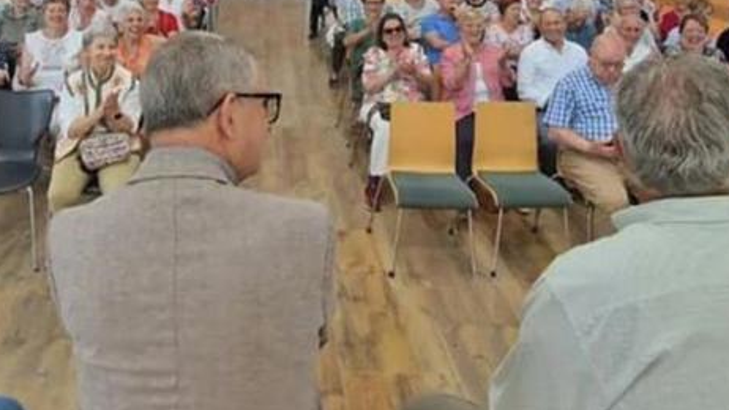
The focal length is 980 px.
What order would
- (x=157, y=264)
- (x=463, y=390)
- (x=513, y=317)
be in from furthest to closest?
(x=513, y=317), (x=463, y=390), (x=157, y=264)

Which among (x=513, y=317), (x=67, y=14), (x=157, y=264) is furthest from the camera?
(x=67, y=14)

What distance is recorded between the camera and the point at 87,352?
1.47m

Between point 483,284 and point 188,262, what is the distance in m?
3.36

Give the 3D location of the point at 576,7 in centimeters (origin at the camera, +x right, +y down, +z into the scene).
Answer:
(160, -150, 760)

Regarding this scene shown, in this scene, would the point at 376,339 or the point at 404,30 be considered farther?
the point at 404,30

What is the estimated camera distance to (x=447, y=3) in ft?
24.9

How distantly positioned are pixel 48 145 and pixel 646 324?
4.95 metres

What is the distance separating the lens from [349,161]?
6799 mm

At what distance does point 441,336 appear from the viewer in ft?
13.3

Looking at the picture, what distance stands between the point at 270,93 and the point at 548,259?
3.49 m

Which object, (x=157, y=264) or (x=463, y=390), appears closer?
(x=157, y=264)

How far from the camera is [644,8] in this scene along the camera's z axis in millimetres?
8105

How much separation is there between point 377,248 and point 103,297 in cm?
371

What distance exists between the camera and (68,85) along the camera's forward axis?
4570 mm

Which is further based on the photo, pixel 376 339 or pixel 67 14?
pixel 67 14

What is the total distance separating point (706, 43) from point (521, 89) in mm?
1700

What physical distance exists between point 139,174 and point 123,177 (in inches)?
118

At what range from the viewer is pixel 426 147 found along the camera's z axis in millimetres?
5035

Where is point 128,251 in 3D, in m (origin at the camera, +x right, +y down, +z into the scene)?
(-0.35, 0.07, 1.42)

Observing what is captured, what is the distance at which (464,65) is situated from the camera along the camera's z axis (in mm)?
5518

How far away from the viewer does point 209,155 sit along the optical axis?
5.09 feet

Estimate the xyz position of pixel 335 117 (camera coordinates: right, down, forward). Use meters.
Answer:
(-0.24, -0.72, 8.12)
